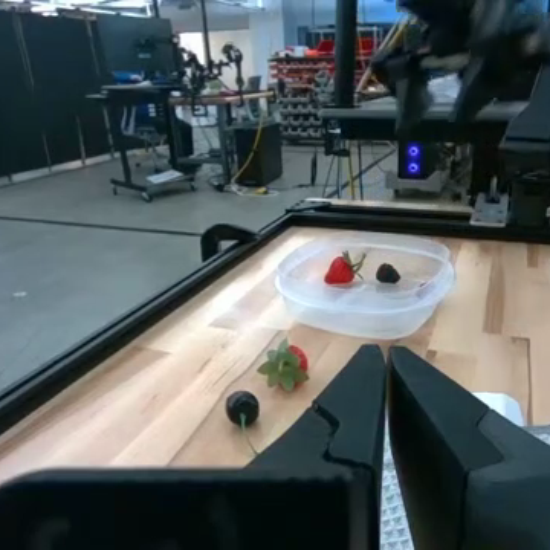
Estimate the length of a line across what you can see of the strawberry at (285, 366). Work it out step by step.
Physical size: about 3.7 cm
Opposite edges: (267, 379), (305, 353)
Apparent size = sqrt((305 - 267)^2 + (379 - 353)^2) = 46 px
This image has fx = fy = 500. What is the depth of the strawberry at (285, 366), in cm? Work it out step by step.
Distance = focal length * physical size / apparent size = 500 * 3.7 / 46 = 40.2 cm
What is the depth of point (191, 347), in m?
0.462
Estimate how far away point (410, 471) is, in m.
0.081
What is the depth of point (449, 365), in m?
0.422
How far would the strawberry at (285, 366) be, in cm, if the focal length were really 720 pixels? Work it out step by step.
Distance = focal length * physical size / apparent size = 720 * 3.7 / 46 = 57.9 cm
